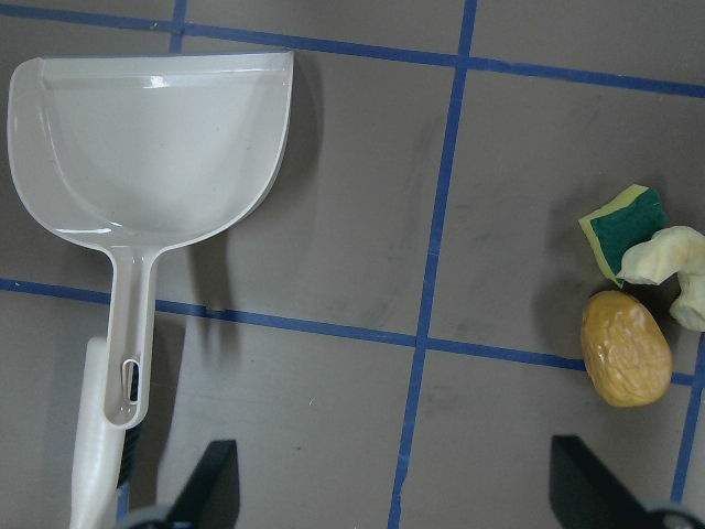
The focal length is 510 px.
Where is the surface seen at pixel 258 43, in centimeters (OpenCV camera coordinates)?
(-8.0, -18.7, 43.0)

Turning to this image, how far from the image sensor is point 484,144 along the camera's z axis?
424mm

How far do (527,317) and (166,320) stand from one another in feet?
1.016

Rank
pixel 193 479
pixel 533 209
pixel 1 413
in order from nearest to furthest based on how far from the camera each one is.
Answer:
pixel 193 479 → pixel 533 209 → pixel 1 413

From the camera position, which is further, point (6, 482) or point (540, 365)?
point (6, 482)

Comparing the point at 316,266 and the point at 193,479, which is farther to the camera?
the point at 316,266

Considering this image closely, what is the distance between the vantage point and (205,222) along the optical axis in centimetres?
44.0

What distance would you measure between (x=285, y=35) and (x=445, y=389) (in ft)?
1.075

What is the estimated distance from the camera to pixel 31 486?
46.3 centimetres

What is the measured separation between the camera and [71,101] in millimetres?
437

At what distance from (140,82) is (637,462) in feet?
1.745

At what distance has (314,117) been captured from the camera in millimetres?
430

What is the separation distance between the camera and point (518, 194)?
0.425 meters

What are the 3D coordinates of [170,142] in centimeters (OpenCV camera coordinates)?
(-15.7, -10.5, 43.6)

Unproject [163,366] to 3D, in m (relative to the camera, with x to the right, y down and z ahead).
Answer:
(-0.167, 0.088, 0.449)

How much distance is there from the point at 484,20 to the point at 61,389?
1.588 ft

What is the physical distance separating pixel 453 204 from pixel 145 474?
36.0cm

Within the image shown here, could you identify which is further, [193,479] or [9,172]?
[9,172]

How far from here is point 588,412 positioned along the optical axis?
434 millimetres

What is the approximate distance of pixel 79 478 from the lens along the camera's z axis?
399 millimetres

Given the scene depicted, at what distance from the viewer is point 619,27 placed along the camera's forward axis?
0.414m

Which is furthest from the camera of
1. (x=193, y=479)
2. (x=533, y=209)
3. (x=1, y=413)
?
(x=1, y=413)

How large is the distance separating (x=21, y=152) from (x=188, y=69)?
149 mm
